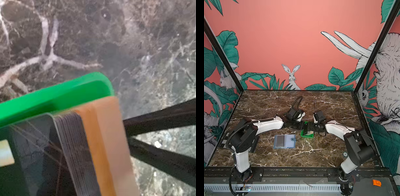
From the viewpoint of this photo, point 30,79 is 14.1 cm away.
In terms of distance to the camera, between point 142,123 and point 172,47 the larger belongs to point 172,47.
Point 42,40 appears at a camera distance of 15.0 cm.
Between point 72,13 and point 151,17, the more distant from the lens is point 151,17.
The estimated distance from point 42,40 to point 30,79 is 2.6 cm.
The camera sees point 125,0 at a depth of 21.1 cm.
